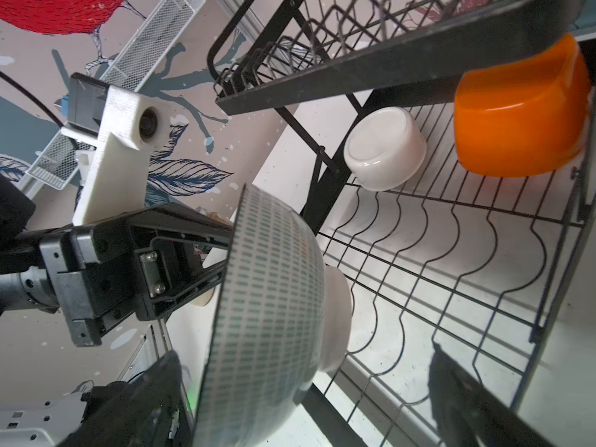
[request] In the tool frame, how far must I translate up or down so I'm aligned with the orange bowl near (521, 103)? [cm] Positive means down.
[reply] -7.4
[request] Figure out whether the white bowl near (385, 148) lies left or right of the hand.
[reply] right
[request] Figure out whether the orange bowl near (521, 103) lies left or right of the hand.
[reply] right
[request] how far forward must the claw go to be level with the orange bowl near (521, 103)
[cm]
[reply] 16.9
